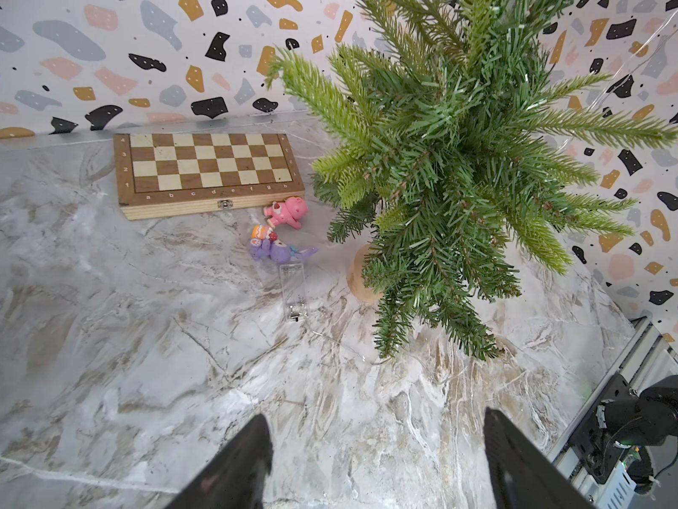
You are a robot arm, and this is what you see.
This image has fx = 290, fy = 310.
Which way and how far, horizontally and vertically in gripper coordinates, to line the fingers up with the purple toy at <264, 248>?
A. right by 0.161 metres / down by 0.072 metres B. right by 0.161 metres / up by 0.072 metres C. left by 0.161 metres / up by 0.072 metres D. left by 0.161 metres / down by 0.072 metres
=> D. left by 0.161 metres / down by 0.072 metres
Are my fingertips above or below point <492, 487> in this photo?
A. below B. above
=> B. above
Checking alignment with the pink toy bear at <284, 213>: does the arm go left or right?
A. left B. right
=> A. left
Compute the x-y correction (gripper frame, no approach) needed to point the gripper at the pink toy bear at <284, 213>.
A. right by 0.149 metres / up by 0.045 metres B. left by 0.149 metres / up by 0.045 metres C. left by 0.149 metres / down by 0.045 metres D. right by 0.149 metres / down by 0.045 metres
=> C. left by 0.149 metres / down by 0.045 metres
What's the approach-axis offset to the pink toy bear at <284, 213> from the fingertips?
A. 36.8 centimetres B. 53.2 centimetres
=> A. 36.8 centimetres
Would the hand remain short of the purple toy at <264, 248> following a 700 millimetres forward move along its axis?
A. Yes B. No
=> B. No
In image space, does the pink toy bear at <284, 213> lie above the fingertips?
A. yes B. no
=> A. yes
